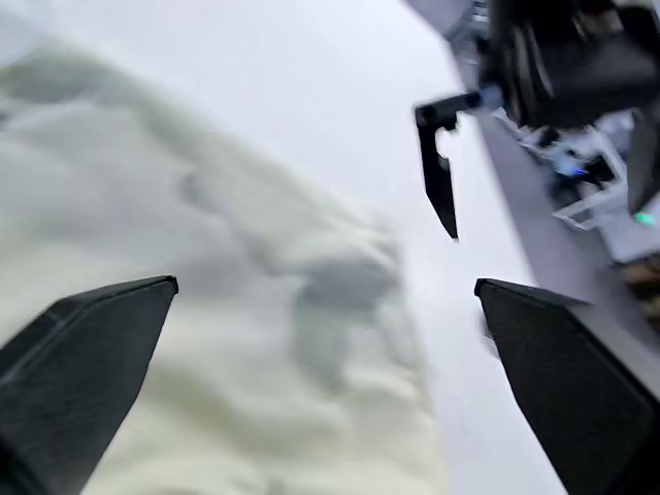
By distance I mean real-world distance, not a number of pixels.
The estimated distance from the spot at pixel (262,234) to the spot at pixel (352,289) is 7.4cm.
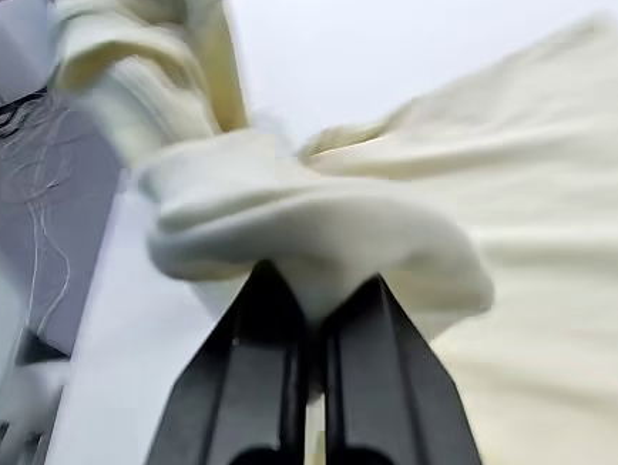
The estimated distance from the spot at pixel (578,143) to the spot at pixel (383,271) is 21.0cm.
